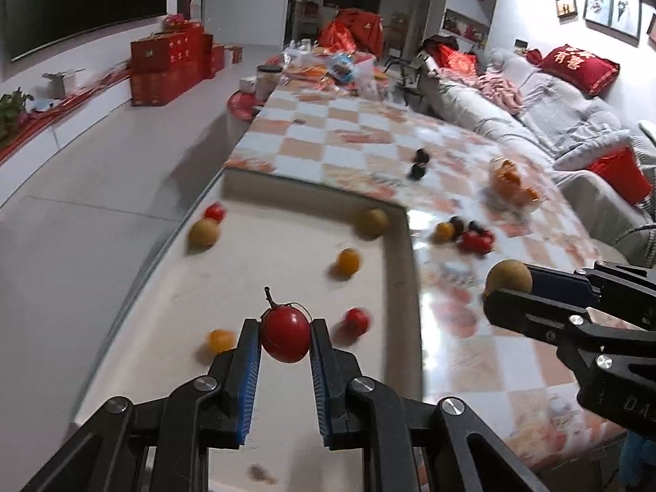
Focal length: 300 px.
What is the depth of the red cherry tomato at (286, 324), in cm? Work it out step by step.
True size ≈ 2.4 cm
Endpoints: (281, 362), (289, 303)
Size in the image = √((289 - 281)² + (362 - 303)²) = 60 px
Distance = focal length · true size / size in the image = 300 · 2.4 / 60 = 12.0 cm
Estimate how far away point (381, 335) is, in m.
0.23
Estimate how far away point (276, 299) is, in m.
0.24
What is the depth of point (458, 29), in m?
3.02
